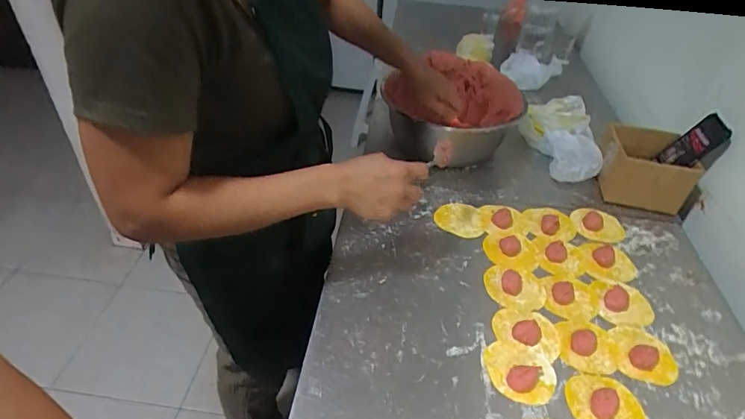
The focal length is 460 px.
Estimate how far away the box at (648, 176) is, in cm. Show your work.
Opposite edges: (602, 152), (706, 171)
Actual span ≈ 20.3 cm
Span in the image = √((706 − 602)² + (171 − 152)²) = 106 px
Distance from the camera = focal length × actual span ÷ span in the image = 460 × 20.3 ÷ 106 = 88.1 cm
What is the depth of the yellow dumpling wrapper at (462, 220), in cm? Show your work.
Opposite edges: (433, 216), (485, 225)
Actual span ≈ 9.2 cm
Span in the image = √((485 − 433)² + (225 − 216)²) = 53 px
Distance from the camera = focal length × actual span ÷ span in the image = 460 × 9.2 ÷ 53 = 79.8 cm
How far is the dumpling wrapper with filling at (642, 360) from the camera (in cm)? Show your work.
Opposite edges: (609, 340), (676, 362)
Actual span ≈ 9.4 cm
Span in the image = √((676 − 609)² + (362 − 340)²) = 71 px
Distance from the camera = focal length × actual span ÷ span in the image = 460 × 9.4 ÷ 71 = 60.9 cm
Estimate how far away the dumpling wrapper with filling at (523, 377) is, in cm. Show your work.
Opposite edges: (481, 359), (556, 386)
Actual span ≈ 10.0 cm
Span in the image = √((556 − 481)² + (386 − 359)²) = 80 px
Distance from the camera = focal length × actual span ÷ span in the image = 460 × 10.0 ÷ 80 = 57.5 cm
